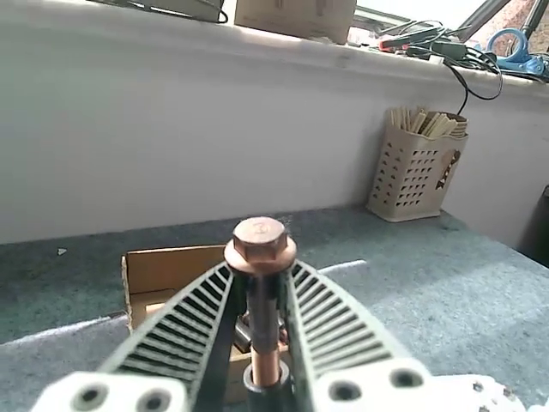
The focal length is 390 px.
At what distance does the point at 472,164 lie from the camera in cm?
78.7

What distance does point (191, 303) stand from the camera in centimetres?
10.5

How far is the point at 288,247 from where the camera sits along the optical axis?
12.1 centimetres

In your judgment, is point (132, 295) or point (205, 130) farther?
point (205, 130)

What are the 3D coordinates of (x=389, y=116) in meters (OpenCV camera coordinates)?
(0.191, -0.149, 0.643)

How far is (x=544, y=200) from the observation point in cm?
103.4

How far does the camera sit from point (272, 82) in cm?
51.2

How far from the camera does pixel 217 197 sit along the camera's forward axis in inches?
22.02

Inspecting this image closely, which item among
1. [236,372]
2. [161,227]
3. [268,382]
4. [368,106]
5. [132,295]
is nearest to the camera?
[268,382]

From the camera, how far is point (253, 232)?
0.391 ft

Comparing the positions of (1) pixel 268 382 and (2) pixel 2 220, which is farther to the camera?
(2) pixel 2 220

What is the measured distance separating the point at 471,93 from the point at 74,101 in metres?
0.603

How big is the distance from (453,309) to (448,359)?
9.5cm

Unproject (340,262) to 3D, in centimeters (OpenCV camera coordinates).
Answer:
(9.1, 7.7, 53.0)

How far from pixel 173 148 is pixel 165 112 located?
47 mm

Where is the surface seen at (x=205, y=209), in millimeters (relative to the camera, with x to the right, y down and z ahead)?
(-100, 4, 558)

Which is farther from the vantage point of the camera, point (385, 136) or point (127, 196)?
point (385, 136)

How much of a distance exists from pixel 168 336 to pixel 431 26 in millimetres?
719

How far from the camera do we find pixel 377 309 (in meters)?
0.449

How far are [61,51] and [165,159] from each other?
0.161 meters

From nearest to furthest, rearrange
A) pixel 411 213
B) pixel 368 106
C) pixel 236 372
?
pixel 236 372 → pixel 368 106 → pixel 411 213

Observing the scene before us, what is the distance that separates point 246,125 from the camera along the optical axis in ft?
1.724

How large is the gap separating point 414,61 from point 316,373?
595 millimetres
